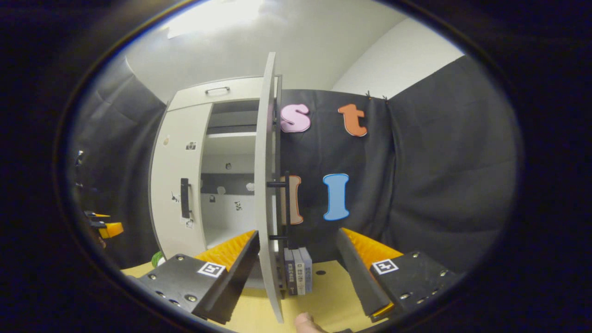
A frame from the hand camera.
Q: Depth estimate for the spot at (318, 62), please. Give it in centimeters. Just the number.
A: 152.9
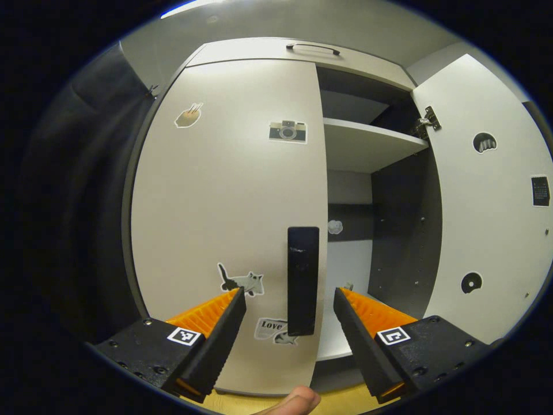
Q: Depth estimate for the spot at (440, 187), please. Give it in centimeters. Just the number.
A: 22.7
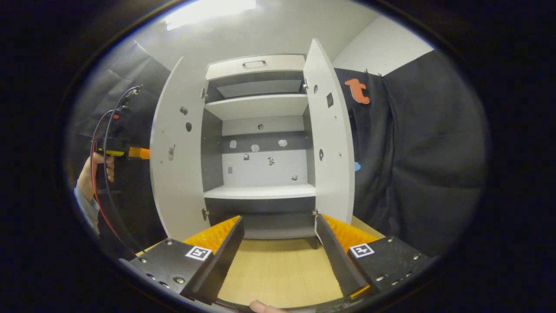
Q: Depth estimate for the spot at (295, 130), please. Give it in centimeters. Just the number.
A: 83.3
